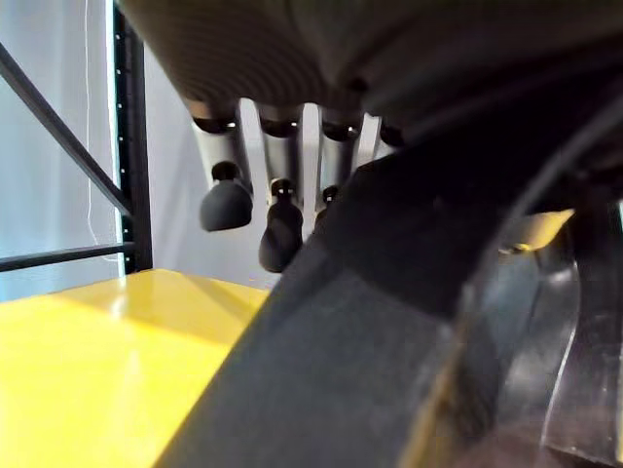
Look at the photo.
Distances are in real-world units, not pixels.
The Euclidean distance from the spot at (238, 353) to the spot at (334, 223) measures 1.2in.
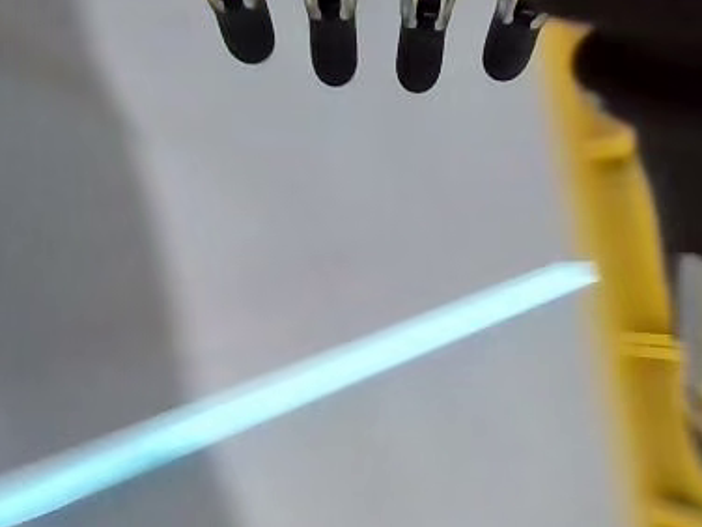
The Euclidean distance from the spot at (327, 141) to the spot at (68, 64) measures 10.6in.
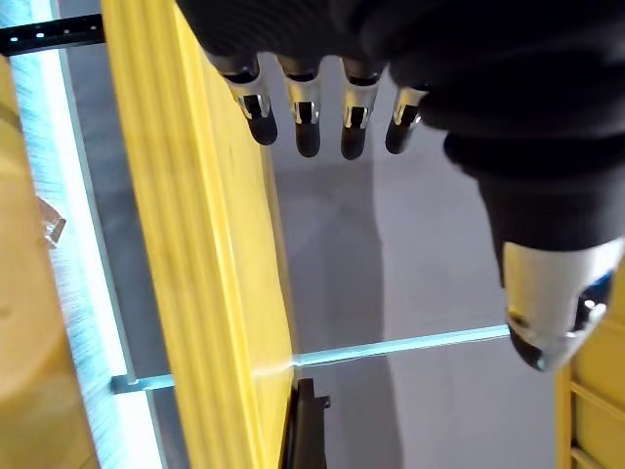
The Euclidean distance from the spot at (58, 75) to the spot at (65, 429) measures 31.1in.
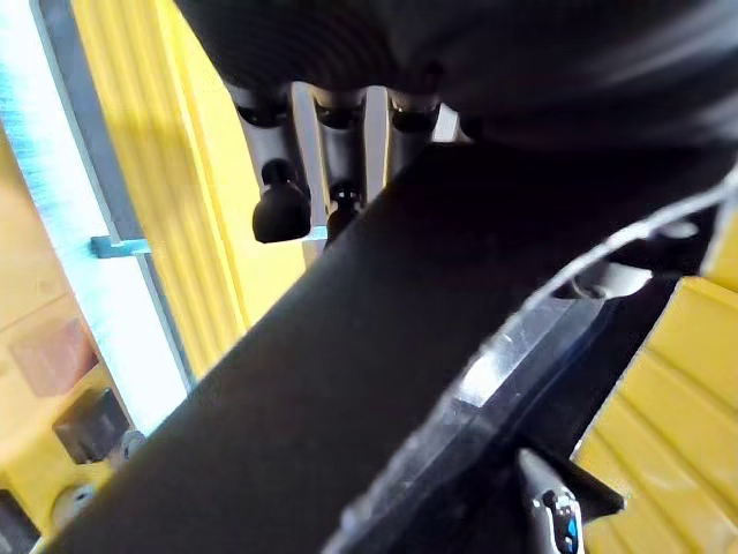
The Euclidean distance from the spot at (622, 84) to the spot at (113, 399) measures 32.8in.
